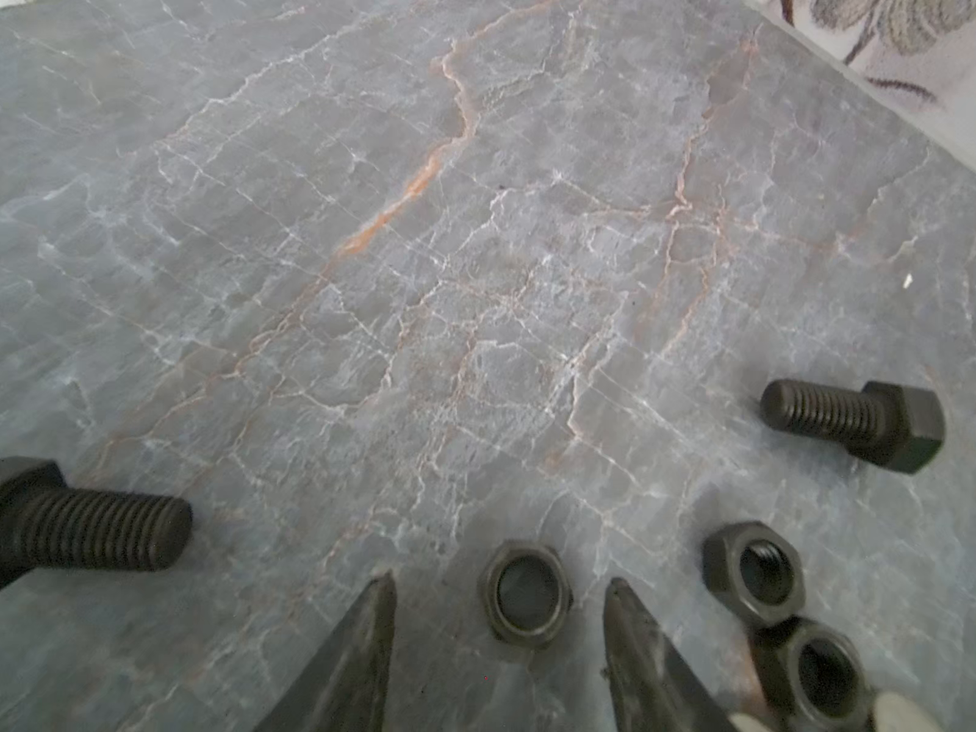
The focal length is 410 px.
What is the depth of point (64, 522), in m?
0.087
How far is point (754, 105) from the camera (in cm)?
20.1
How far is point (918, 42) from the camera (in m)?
0.256
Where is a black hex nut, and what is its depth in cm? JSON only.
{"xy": [809, 667], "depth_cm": 10.2}
